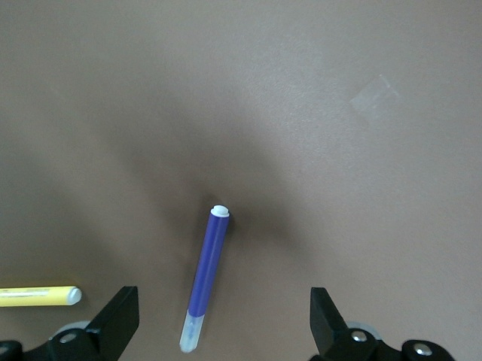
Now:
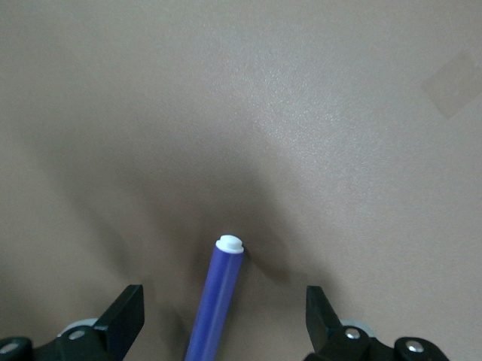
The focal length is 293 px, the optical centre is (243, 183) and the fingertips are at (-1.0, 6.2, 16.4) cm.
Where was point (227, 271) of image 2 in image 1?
[218, 232]
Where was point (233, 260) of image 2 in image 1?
[222, 223]
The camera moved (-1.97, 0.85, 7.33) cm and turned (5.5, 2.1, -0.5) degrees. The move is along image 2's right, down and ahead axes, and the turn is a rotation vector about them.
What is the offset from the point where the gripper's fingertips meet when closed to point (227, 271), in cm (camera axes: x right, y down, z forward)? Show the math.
Match in image 1: (218, 232)
Lens distortion: small
Without the rotation = (218, 232) rotated by (-5.5, -2.1, 0.5) degrees = (206, 261)
Parallax in x = 206 - 227 = -21 px
Pixels from centre = 206 - 243 = -37 px
Depth = (focal length * move right - pixels from centre * move ahead) / parallax = (293 * (-1.97) - (-37) * 7.33) / (-21) = (-577.21 - (-271.21)) / (-21) = -306 / (-21) = 14.6 cm
Right of the camera = (x - centre x) * depth / focal length = (227 - 243) * 14.6 / 293 = -0.8 cm
Down from the camera = (y - centre y) * depth / focal length = (271 - 183) * 14.6 / 293 = 4.4 cm
From the fingertips = (right, down, depth) - fingertips = (-0.8, 4.4, 14.6) - (-1.0, 6.2, 16.4) = (0.2, -1.8, -1.8) cm
If I closed now, would that point be between the fingertips? no
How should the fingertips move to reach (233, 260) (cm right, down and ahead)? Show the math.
Match in image 1: (222, 223)
Lens distortion: small
Without the rotation = (222, 223) rotated by (-5.5, -2.1, 0.5) degrees = (210, 252)
Parallax in x = 210 - 233 = -23 px
Pixels from centre = 210 - 243 = -33 px
Depth = (focal length * move right - pixels from centre * move ahead) / parallax = (293 * (-1.97) - (-33) * 7.33) / (-23) = (-577.21 - (-241.89)) / (-23) = -335.32 / (-23) = 14.6 cm
Right of the camera = (x - centre x) * depth / focal length = (233 - 243) * 14.6 / 293 = -0.5 cm
Down from the camera = (y - centre y) * depth / focal length = (260 - 183) * 14.6 / 293 = 3.8 cm
From the fingertips = (right, down, depth) - fingertips = (-0.5, 3.8, 14.6) - (-1.0, 6.2, 16.4) = (0.5, -2.4, -1.8) cm
If I closed now, would that point be between the fingertips? no
